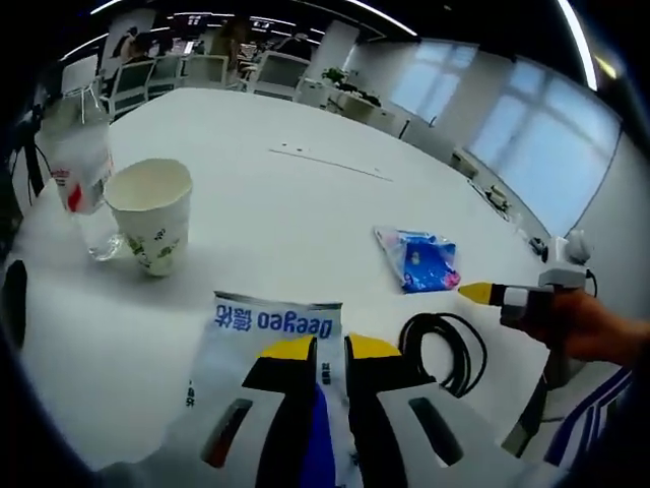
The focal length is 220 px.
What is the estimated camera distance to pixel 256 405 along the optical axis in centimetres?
4.9

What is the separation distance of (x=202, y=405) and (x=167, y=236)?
0.114 meters

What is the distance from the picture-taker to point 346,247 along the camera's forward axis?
0.858 ft

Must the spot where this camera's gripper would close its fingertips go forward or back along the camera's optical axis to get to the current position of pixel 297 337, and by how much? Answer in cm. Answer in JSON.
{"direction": "forward", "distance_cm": 2.3}

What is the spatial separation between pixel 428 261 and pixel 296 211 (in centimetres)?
19.8

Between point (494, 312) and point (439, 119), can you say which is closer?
point (494, 312)

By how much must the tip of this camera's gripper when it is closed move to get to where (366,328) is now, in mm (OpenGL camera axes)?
(36, -32, -66)

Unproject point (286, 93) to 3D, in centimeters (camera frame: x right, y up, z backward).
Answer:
(-39.4, 132.3, -154.9)

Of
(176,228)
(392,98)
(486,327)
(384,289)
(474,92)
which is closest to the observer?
(176,228)

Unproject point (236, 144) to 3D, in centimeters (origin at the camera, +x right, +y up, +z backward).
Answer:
(-17.6, 18.0, -34.1)

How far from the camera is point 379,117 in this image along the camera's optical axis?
286.2cm

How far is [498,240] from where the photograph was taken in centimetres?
60.6

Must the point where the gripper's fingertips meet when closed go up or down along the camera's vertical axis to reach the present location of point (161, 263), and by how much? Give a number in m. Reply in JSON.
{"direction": "up", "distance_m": 0.034}

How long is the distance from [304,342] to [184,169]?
14.3cm

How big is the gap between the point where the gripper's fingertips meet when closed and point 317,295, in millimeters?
74

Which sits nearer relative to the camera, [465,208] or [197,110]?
[197,110]

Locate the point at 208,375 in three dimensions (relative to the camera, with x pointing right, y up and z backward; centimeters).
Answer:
(-8.3, -9.0, -10.7)

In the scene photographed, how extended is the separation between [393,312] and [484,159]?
2730 millimetres

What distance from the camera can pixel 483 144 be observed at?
1954 millimetres

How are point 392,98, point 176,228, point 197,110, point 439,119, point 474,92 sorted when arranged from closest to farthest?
point 176,228
point 197,110
point 474,92
point 439,119
point 392,98

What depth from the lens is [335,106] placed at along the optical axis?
326.6 centimetres

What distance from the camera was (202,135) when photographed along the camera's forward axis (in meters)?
0.326

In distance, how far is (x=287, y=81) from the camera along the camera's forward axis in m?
1.470

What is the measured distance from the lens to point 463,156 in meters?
2.226

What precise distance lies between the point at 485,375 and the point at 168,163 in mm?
418

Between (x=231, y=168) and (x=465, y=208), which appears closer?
(x=231, y=168)

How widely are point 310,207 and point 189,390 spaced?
25.2 centimetres
